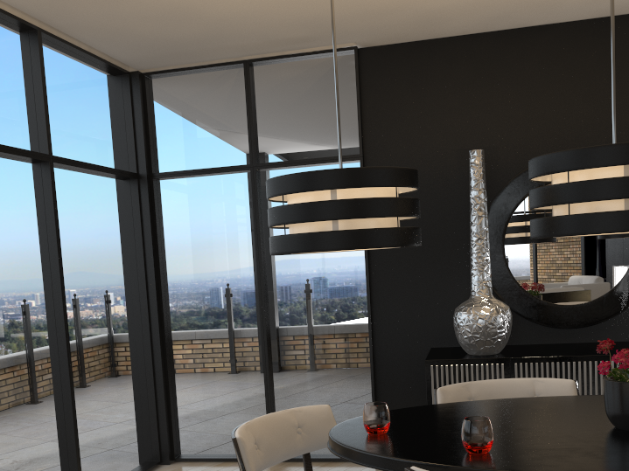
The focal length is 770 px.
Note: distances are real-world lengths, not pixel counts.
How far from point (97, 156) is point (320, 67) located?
5.12 ft

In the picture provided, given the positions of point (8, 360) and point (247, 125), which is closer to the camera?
point (8, 360)

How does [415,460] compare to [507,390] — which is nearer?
[415,460]

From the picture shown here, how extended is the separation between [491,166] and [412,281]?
88 centimetres

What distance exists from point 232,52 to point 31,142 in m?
1.50

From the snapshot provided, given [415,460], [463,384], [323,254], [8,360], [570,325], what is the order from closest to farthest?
[415,460] < [463,384] < [8,360] < [570,325] < [323,254]

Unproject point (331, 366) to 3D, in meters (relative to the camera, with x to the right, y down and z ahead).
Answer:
(0.12, 0.89, 5.21)

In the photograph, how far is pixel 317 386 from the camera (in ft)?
17.1

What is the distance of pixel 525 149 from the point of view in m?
4.99

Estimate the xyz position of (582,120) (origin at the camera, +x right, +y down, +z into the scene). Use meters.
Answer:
(1.64, -0.69, 4.93)

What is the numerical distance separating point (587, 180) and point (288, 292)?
122 inches

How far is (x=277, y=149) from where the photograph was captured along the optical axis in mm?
5308

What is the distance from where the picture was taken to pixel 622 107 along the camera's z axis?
489 cm

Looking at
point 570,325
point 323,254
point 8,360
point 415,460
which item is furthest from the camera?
point 323,254

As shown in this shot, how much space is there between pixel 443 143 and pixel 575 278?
3.89 ft

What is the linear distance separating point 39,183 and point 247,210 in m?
1.51

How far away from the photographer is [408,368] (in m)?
5.11

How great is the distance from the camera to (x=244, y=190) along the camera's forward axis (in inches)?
211

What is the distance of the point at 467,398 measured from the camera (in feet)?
11.1

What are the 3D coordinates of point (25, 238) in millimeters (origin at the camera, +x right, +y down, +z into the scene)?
(-1527, 17, 4071)

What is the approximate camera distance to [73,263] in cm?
452

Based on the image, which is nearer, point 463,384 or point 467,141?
point 463,384

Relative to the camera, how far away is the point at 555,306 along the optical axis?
4906 millimetres
